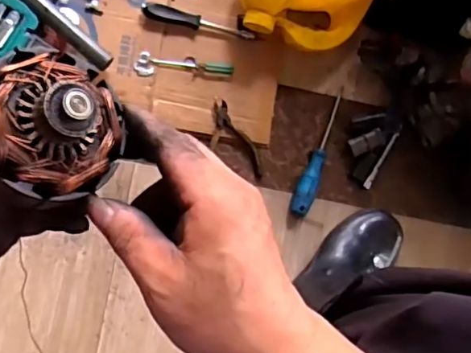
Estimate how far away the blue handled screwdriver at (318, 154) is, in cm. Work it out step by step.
Edges: (340, 89), (297, 218)
Real size across the line of sight ≈ 18.7 cm
Size in pixels = sqrt((340 - 297)^2 + (218 - 89)^2) = 136 px
Focal length ≈ 560 px
Depth = focal length * real size / size in pixels = 560 * 18.7 / 136 = 77.0 cm
